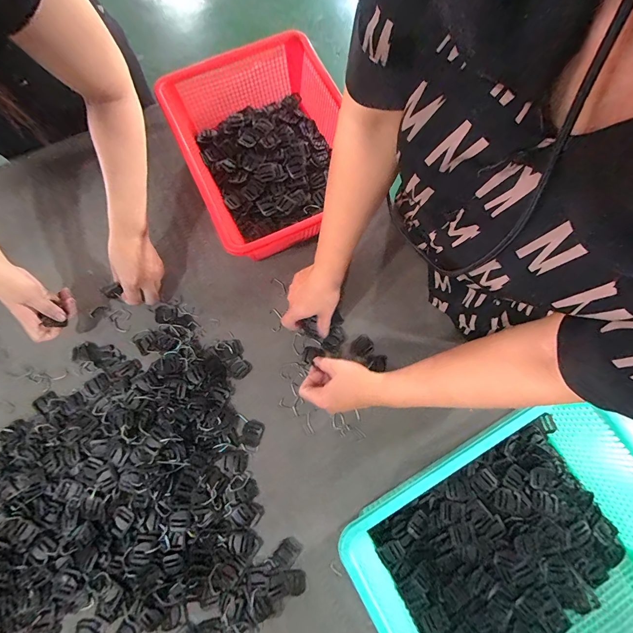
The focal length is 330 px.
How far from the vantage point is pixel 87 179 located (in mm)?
618

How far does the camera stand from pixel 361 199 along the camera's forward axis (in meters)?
0.377

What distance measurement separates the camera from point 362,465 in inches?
20.30

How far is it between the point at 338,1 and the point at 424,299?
6.337ft

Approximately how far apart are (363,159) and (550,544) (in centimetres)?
57.2

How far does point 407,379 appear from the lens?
1.293 ft

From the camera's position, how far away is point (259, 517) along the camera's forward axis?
50.4 centimetres

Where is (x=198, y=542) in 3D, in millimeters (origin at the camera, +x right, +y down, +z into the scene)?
(-168, 323, 487)

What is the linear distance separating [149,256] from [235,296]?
147 mm

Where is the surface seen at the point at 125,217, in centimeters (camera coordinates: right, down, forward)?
(-28.0, -14.7, 49.3)

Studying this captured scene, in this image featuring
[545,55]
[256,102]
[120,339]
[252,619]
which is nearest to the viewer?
[545,55]

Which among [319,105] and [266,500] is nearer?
[266,500]

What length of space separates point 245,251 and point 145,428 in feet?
1.013

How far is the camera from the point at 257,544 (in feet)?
1.629

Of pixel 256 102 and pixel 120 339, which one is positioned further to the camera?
pixel 256 102

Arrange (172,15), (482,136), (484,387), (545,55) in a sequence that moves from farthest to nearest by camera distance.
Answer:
(172,15) > (484,387) > (482,136) > (545,55)

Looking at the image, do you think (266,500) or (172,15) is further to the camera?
(172,15)

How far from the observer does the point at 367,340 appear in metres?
0.557

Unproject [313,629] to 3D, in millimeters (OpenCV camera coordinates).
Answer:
(-3, 440, 476)

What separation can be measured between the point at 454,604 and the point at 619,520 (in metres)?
0.264

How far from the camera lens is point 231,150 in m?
0.615

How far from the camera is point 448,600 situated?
0.457 metres

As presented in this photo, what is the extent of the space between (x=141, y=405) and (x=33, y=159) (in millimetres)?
484
